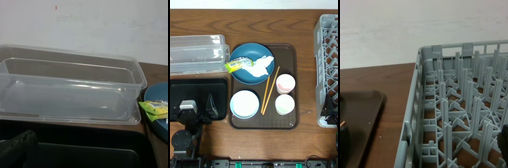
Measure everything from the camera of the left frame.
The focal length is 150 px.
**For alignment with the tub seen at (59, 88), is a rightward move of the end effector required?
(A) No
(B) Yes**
(A)

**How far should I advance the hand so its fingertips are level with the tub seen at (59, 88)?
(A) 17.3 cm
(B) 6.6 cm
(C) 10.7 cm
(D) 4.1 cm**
(A)

